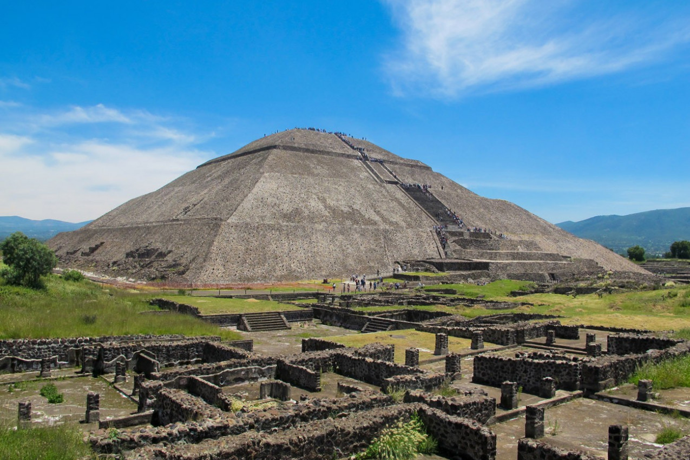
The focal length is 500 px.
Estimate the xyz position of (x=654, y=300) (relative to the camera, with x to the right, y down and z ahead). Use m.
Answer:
(22.69, 5.18, 36.91)

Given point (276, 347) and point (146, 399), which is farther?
point (276, 347)

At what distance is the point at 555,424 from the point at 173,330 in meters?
17.1

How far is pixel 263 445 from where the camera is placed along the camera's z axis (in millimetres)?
8391

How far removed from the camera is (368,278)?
60125mm

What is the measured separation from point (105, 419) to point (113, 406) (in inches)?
62.6

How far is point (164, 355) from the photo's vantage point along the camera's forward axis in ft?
65.8

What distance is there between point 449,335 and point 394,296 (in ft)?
52.0

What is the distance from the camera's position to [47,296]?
97.1 feet

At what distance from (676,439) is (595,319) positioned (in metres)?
22.1

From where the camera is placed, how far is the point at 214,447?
8.12 metres

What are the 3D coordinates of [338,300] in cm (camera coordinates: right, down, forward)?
(-53, 576, 4134)

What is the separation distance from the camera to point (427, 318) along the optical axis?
33500 mm

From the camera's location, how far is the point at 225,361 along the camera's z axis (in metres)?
16.5

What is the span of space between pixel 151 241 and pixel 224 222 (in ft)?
39.8

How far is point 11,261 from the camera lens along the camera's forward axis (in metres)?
32.1

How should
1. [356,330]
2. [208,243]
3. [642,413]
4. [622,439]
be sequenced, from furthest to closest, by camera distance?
[208,243] > [356,330] > [642,413] > [622,439]

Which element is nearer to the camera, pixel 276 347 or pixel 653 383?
pixel 653 383

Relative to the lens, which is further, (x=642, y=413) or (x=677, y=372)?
(x=677, y=372)

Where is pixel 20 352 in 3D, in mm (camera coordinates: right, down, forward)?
(-12034, 4530, 18688)

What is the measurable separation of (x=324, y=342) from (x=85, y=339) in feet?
31.0

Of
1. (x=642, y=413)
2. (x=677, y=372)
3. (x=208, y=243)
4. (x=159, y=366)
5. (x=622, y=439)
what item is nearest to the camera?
(x=622, y=439)

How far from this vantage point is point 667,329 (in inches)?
1007
